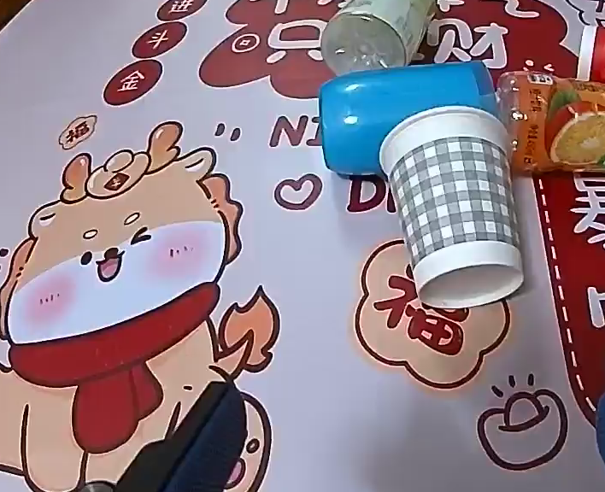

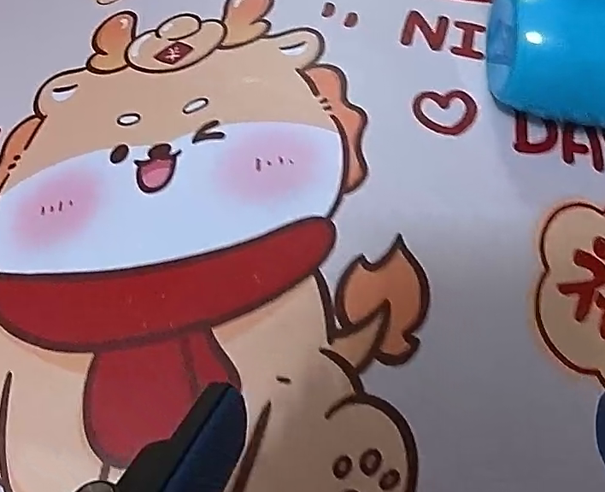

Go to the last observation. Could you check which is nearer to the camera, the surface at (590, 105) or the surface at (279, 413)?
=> the surface at (279, 413)
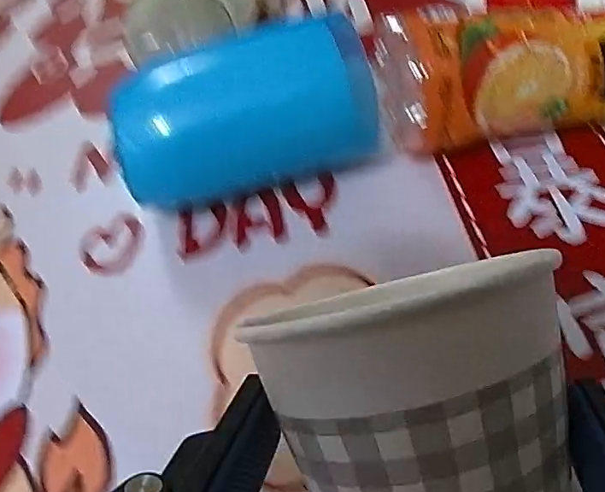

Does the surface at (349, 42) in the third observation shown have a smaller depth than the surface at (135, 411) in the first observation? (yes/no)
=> yes
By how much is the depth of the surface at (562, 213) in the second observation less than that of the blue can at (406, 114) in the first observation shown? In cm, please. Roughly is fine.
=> 8 centimetres
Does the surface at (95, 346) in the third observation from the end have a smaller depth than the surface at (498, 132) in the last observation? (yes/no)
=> no
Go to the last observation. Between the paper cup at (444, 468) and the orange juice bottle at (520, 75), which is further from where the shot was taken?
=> the orange juice bottle
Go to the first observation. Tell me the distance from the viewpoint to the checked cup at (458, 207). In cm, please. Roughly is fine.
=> approx. 23 centimetres
